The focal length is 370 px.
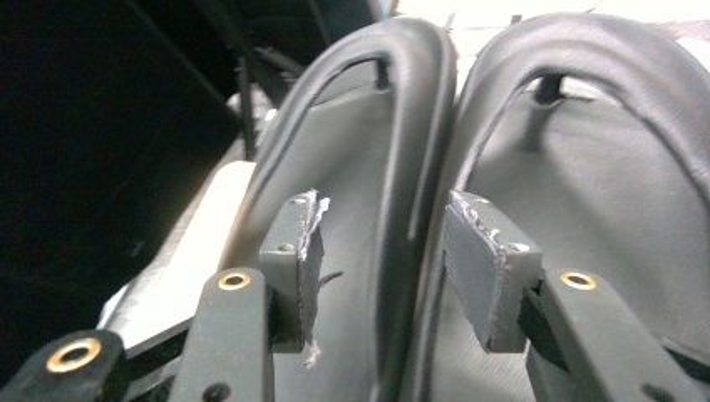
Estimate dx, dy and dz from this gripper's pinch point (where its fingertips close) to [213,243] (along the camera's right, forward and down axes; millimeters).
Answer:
(-188, 350, 48)

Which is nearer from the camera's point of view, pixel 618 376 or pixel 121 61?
pixel 618 376

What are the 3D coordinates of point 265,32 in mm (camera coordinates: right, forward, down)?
(-329, 1343, -622)

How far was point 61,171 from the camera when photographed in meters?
0.976

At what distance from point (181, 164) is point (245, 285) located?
1.351m

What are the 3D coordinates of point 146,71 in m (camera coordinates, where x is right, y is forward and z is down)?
(-0.640, 1.115, -0.399)

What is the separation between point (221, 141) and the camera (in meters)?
1.410

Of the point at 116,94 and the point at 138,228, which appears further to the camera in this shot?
the point at 138,228

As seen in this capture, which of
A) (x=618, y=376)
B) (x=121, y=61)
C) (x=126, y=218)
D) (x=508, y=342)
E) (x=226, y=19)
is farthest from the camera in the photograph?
(x=226, y=19)

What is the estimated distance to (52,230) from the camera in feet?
3.284

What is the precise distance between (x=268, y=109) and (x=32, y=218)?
3.091 feet

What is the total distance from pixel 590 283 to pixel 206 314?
0.070 metres

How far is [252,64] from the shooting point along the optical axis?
142.6 centimetres

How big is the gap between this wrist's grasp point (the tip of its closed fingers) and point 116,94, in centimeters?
120.8

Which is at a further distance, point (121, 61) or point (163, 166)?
point (163, 166)

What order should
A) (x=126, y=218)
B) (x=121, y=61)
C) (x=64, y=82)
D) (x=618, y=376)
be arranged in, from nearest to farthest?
(x=618, y=376) → (x=64, y=82) → (x=121, y=61) → (x=126, y=218)

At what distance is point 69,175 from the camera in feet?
3.258

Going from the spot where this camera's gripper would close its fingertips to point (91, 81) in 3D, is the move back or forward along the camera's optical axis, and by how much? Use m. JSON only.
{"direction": "forward", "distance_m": 0.872}

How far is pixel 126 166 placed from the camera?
1121 millimetres

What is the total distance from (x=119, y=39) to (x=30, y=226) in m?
0.568

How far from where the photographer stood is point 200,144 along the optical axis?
1.327m

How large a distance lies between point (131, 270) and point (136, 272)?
19 millimetres

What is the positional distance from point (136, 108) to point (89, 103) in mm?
132

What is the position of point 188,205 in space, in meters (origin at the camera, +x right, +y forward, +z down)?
(-0.606, 1.327, 0.017)

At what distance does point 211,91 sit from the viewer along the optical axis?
4.403 ft

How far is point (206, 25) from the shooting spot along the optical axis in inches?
50.48

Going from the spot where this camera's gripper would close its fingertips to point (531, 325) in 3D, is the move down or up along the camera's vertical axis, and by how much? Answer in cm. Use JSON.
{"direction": "down", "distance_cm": 1.8}
